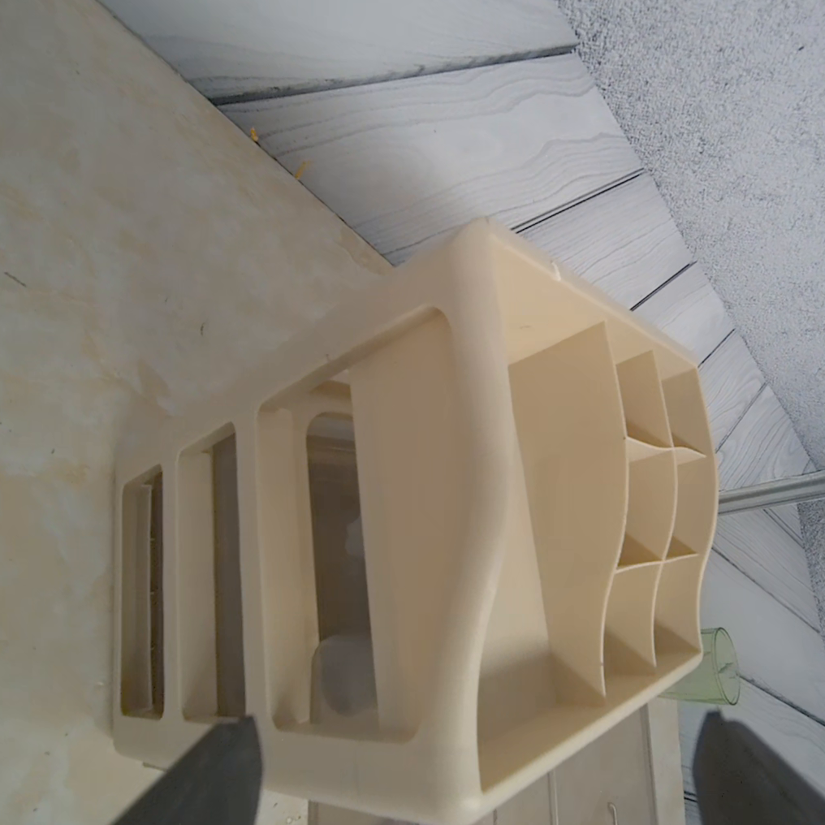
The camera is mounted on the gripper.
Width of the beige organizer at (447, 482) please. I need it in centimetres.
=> 16.8 centimetres
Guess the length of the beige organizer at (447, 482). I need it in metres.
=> 0.353 metres
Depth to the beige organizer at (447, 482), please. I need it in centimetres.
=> 16.1 centimetres
